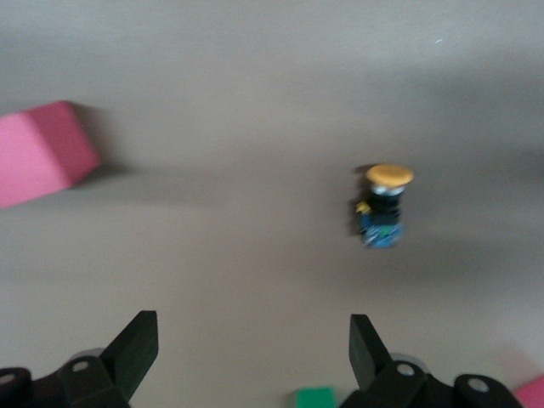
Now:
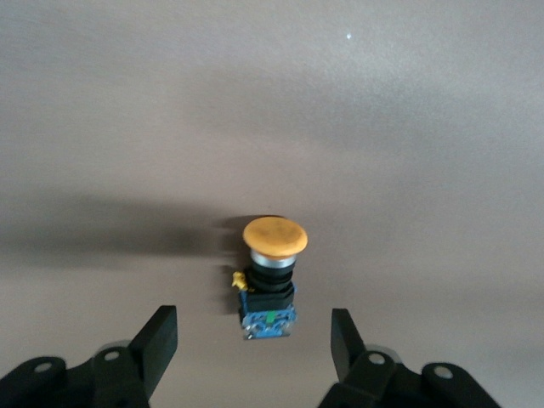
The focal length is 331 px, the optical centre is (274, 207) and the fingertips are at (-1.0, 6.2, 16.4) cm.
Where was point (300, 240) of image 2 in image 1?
[406, 176]
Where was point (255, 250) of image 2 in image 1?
[377, 183]
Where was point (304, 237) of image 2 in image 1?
[410, 174]
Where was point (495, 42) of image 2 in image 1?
out of view
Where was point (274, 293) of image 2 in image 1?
[387, 214]
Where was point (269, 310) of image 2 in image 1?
[382, 227]
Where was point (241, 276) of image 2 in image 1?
[364, 204]
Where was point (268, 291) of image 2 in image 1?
[383, 212]
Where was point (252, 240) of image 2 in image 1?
[375, 176]
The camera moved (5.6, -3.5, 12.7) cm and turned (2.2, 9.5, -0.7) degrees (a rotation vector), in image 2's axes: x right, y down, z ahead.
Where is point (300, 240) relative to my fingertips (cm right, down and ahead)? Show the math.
Match in image 1: (406, 176)
Lens distortion: small
Corrected for the turn = (406, 176) rotated by (-2.2, -9.5, 0.7) degrees = (346, 191)
Disparity in y = 191 - 240 = -49 px
Pixels from centre = 191 - 207 = -16 px
Depth = (focal length · move down - pixels from centre · move ahead) / disparity = (331 · (-3.5) - (-16) · 12.7) / (-49) = (-1158.5 - (-203.2)) / (-49) = -955.3 / (-49) = 19.5 cm
Right of the camera = (x - centre x) · depth / focal length = (300 - 274) · 19.5 / 331 = 1.5 cm
Down from the camera = (y - centre y) · depth / focal length = (240 - 207) · 19.5 / 331 = 1.9 cm
Offset = (right, down, depth) - fingertips = (1.5, 1.9, 19.5) - (-1.0, 6.2, 16.4) = (2.5, -4.3, 3.1) cm
Would closing now pinch that exact spot? no
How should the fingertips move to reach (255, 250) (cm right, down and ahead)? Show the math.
Match in image 1: (377, 183)
Lens distortion: small
Corrected for the turn = (377, 183) rotated by (-2.2, -9.5, 0.7) degrees = (319, 197)
Disparity in x = 319 - 255 = 64 px
Pixels from centre = 319 - 274 = 45 px
Depth = (focal length · move right - pixels from centre · move ahead) / disparity = (331 · 5.6 - 45 · 12.7) / 64 = (1853.6 - 571.5) / 64 = 1282.1 / 64 = 20.0 cm
Right of the camera = (x - centre x) · depth / focal length = (255 - 274) · 20.0 / 331 = -1.1 cm
Down from the camera = (y - centre y) · depth / focal length = (250 - 207) · 20.0 / 331 = 2.6 cm
Offset = (right, down, depth) - fingertips = (-1.1, 2.6, 20.0) - (-1.0, 6.2, 16.4) = (-0.1, -3.6, 3.6) cm
Would closing now pinch that exact spot? no
